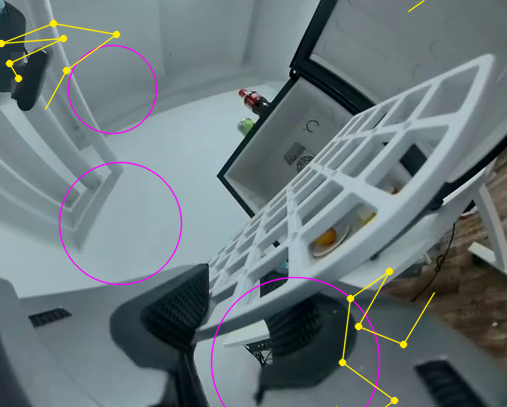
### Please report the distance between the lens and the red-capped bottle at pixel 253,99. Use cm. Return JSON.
{"estimate_cm": 48.0}

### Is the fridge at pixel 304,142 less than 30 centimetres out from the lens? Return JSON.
{"estimate": false}

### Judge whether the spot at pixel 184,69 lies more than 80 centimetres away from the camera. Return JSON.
{"estimate": true}

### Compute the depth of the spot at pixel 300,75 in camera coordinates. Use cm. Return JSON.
{"estimate_cm": 33.4}

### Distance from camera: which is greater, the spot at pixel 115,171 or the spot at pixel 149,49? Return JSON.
{"estimate": "spot at pixel 149,49"}

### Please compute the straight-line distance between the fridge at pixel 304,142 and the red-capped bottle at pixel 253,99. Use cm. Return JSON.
{"estimate_cm": 22.3}

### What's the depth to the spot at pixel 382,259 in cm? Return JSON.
{"estimate_cm": 33.3}

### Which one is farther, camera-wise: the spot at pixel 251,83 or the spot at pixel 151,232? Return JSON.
{"estimate": "spot at pixel 251,83"}

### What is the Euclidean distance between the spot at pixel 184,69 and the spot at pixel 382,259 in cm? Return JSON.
{"estimate_cm": 271.2}

